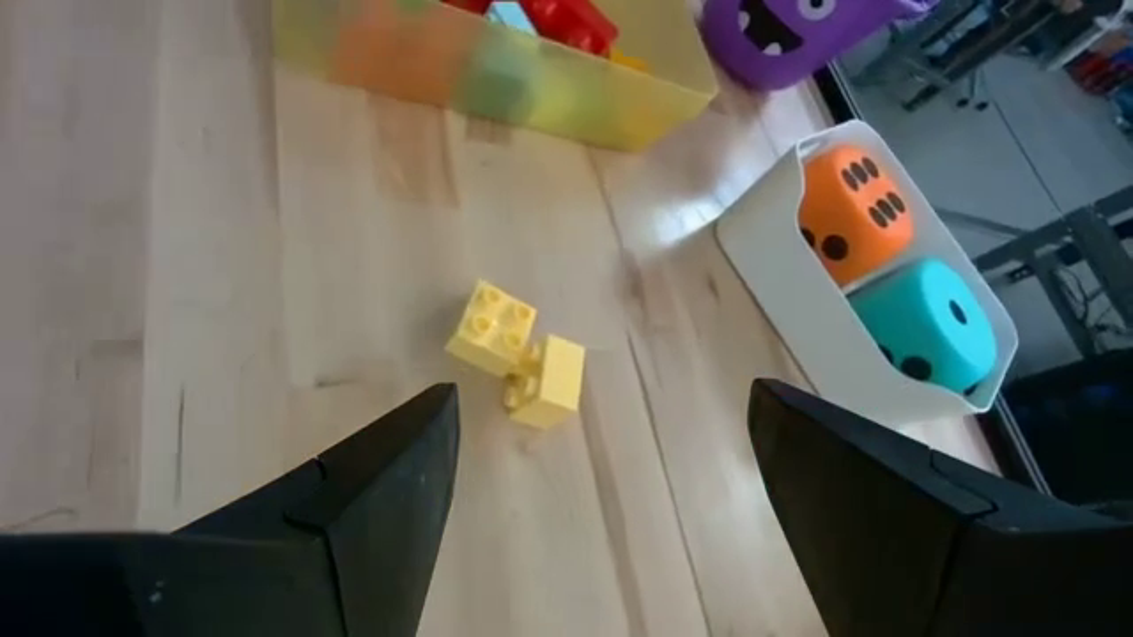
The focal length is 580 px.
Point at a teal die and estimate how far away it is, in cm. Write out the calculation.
Pixel: (917, 308)
Edges: (895, 273), (972, 392)
Span in the image = √((972 − 895)² + (392 − 273)²) = 142 px
Real span ≈ 8.4 cm
Distance = focal length × real span ÷ span in the image = 580 × 8.4 ÷ 142 = 34.3 cm
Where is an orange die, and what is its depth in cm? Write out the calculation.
Pixel: (855, 220)
Edges: (814, 158), (884, 263)
Span in the image = √((884 − 814)² + (263 − 158)²) = 126 px
Real span ≈ 7.9 cm
Distance = focal length × real span ÷ span in the image = 580 × 7.9 ÷ 126 = 36.4 cm
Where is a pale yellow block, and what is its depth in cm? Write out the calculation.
Pixel: (498, 321)
Edges: (476, 364), (510, 296)
Span in the image = √((510 − 476)² + (364 − 296)²) = 76 px
Real span ≈ 3.4 cm
Distance = focal length × real span ÷ span in the image = 580 × 3.4 ÷ 76 = 25.9 cm
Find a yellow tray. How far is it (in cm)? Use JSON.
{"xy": [411, 50], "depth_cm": 28.4}
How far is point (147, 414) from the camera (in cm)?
19.5
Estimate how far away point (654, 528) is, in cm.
28.0
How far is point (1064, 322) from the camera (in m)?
2.774
